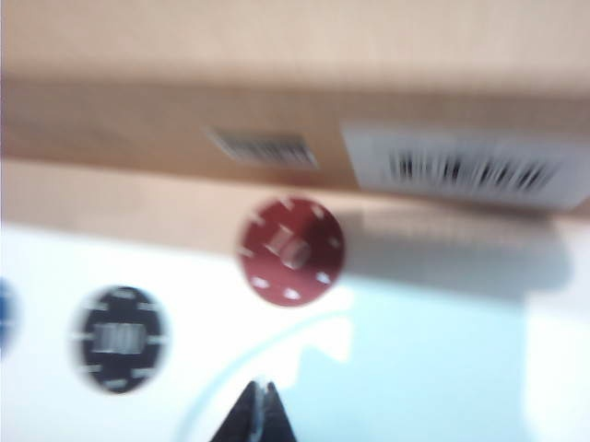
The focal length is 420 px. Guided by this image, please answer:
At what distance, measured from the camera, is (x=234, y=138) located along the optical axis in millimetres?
111

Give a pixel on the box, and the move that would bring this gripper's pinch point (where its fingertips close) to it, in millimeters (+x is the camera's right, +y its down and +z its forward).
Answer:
(277,110), offset (4, -61, -4)

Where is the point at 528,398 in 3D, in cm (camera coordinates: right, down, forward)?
(6.5, 5.1, 12.0)

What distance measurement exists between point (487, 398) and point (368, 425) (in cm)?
3.6

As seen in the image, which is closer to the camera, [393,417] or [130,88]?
[130,88]

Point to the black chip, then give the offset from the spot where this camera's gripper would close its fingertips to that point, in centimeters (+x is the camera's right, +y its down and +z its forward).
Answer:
(121,339), offset (-5.7, 0.7, 5.9)

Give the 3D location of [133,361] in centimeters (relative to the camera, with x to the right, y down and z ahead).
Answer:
(-6.0, 5.1, 15.2)

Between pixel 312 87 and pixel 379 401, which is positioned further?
pixel 379 401

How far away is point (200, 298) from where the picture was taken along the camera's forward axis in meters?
0.150

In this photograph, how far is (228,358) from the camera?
144mm

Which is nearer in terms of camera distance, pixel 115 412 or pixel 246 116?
pixel 246 116

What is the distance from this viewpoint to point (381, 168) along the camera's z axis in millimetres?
112

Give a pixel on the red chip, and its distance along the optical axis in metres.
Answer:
[292,250], 0.143 metres

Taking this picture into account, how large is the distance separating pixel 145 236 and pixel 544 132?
0.134m

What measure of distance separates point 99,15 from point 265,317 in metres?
0.098

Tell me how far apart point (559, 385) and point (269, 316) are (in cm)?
8.8

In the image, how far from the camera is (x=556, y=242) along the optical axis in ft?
0.406

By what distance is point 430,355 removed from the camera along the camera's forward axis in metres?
0.128

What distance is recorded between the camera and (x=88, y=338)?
15.8 centimetres

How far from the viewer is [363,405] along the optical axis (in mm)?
131
